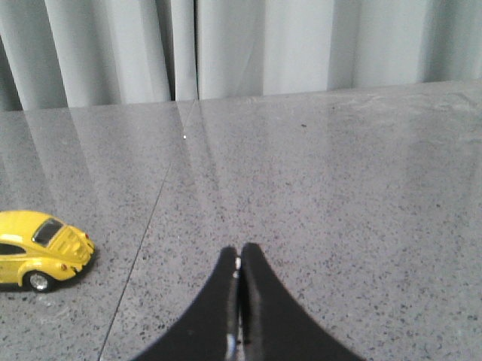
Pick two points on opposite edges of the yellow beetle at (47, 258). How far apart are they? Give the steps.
Physical size: about 5.1 cm
Edges: (47, 214), (47, 291)
Apparent size = 291 - 214 = 77 px
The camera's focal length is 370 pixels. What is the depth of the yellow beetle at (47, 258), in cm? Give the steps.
Depth = focal length * physical size / apparent size = 370 * 5.1 / 77 = 24.5 cm
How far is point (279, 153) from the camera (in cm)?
42.5
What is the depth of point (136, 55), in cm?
64.9
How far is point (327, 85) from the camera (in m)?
0.672
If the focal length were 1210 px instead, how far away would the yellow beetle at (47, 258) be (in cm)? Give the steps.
Depth = focal length * physical size / apparent size = 1210 * 5.1 / 77 = 80.1 cm
